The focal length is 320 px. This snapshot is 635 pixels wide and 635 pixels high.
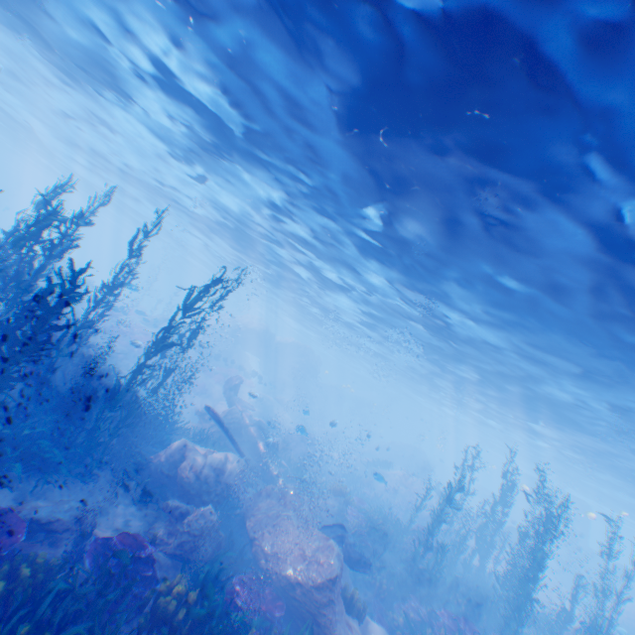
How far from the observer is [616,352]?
38.6ft

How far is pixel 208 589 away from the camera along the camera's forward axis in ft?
23.3

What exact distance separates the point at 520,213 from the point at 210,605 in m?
12.1

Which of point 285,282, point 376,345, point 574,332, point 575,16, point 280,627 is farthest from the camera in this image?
point 376,345

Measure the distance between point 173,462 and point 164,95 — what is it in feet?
47.7

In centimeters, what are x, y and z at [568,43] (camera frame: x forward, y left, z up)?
(511, -403, 441)

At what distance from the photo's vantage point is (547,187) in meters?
7.47

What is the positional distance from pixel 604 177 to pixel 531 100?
90.4 inches

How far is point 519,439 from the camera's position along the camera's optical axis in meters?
36.7

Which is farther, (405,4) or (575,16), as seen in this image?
(405,4)

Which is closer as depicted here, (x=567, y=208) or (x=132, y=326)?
(x=567, y=208)

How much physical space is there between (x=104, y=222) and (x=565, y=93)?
311 feet

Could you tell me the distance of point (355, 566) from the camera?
37.8 ft

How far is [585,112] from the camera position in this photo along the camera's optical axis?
5.79 m

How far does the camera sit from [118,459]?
11.2 meters

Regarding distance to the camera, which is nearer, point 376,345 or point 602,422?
point 602,422

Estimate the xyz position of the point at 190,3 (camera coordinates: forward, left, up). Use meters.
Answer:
(8.31, 3.34, 8.22)

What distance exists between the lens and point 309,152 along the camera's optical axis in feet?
36.4

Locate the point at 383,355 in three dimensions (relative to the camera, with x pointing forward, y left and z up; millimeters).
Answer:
(36500, -7585, -4391)

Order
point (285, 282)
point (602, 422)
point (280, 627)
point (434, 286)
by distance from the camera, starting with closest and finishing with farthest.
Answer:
point (280, 627) → point (434, 286) → point (602, 422) → point (285, 282)

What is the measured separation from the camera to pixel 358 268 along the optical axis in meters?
17.8

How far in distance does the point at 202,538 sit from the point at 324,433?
3025 cm

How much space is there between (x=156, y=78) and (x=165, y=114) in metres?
2.18
